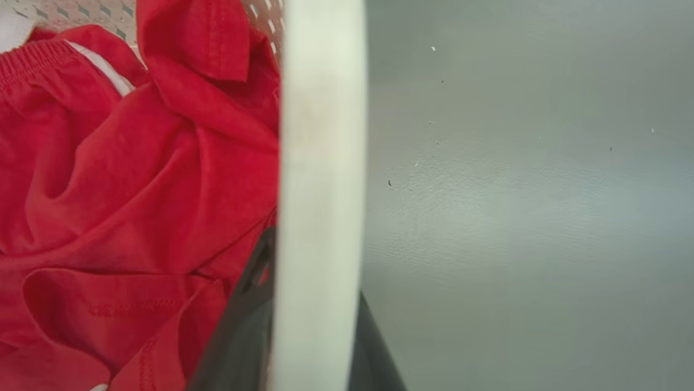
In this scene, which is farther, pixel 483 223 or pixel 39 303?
pixel 483 223

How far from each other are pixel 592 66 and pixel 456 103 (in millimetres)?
70

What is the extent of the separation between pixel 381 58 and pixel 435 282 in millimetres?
123

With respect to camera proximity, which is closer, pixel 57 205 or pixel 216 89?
pixel 57 205

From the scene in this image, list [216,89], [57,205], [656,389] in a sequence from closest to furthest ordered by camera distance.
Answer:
1. [57,205]
2. [216,89]
3. [656,389]

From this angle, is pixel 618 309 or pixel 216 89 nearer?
pixel 216 89

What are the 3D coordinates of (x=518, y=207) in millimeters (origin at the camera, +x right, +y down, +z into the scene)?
(87, 7, 203)

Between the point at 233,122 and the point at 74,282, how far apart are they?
0.287ft

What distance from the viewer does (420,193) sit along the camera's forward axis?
206 mm

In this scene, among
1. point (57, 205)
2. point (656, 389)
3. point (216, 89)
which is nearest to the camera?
point (57, 205)

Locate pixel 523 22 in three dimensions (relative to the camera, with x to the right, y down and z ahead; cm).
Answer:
(9.3, -9.1, 21.8)

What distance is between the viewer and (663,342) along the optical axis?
0.618ft

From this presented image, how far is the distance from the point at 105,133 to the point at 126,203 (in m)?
0.028

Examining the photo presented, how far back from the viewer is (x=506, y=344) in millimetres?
192

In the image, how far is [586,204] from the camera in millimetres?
201

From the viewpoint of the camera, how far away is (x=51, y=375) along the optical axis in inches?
5.49

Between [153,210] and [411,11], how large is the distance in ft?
0.560

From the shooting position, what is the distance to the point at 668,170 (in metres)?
0.201

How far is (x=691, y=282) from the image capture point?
19.2 cm

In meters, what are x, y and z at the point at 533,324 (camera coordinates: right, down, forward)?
(0.092, 0.064, 0.193)

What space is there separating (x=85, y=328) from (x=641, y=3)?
0.306 meters

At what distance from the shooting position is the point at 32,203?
0.131m

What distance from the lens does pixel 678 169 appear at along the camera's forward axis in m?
0.201
